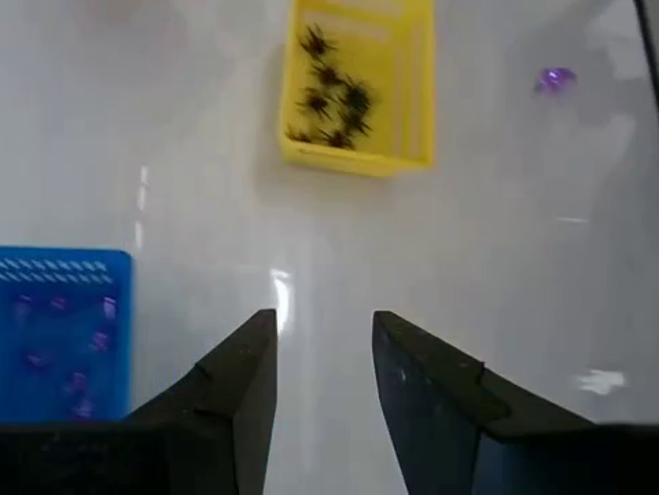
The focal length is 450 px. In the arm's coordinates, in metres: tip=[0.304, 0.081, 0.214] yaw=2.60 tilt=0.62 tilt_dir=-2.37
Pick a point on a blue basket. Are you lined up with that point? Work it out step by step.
Blue basket: pixel (15, 352)
Where the gripper would land if it went straight down: (248, 354)
Error right in the picture ~ -0.151 m
Error up in the picture ~ 0.001 m
Picture right, in the arm's axes = (cos(yaw), sin(yaw)) = (cos(2.60), sin(2.60)) = (-0.857, 0.516)
Picture up, in the arm's axes = (-sin(yaw), cos(yaw)) = (-0.516, -0.857)
Move = error right * picture right + error up * picture up = -0.151 * (-0.857, 0.516) + 0.001 * (-0.516, -0.857) = (0.129, -0.079) m
Target = tip + move = (0.304, 0.081) + (0.129, -0.079) = (0.433, 0.002) m
Length of the move = sqrt(0.129**2 + (-0.079)**2) = 0.151 m
Lined up (within 0.02 m)? 0.151 >= 0.02, so no
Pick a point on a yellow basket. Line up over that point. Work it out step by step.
Yellow basket: pixel (379, 29)
Where the gripper would land if it went straight down: (248, 354)
Error right in the picture ~ 0.105 m
Error up in the picture ~ 0.268 m
Picture right, in the arm's axes = (cos(yaw), sin(yaw)) = (cos(2.60), sin(2.60)) = (-0.857, 0.516)
Picture up, in the arm's axes = (-sin(yaw), cos(yaw)) = (-0.516, -0.857)
Move = error right * picture right + error up * picture up = 0.105 * (-0.857, 0.516) + 0.268 * (-0.516, -0.857) = (-0.228, -0.175) m
Target = tip + move = (0.304, 0.081) + (-0.228, -0.175) = (0.076, -0.094) m
Length of the move = sqrt((-0.228)**2 + (-0.175)**2) = 0.287 m
Lined up already (within 0.02 m)? 0.287 >= 0.02, so no
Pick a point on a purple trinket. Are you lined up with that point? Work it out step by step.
Purple trinket: pixel (555, 80)
Where the gripper would land if it went straight down: (248, 354)
Error right in the picture ~ 0.293 m
Error up in the picture ~ 0.257 m
Picture right, in the arm's axes = (cos(yaw), sin(yaw)) = (cos(2.60), sin(2.60)) = (-0.857, 0.516)
Picture up, in the arm's axes = (-sin(yaw), cos(yaw)) = (-0.516, -0.857)
Move = error right * picture right + error up * picture up = 0.293 * (-0.857, 0.516) + 0.257 * (-0.516, -0.857) = (-0.384, -0.069) m
Target = tip + move = (0.304, 0.081) + (-0.384, -0.069) = (-0.080, 0.012) m
Length of the move = sqrt((-0.384)**2 + (-0.069)**2) = 0.390 m
Lined up (within 0.02 m)? 0.390 >= 0.02, so no
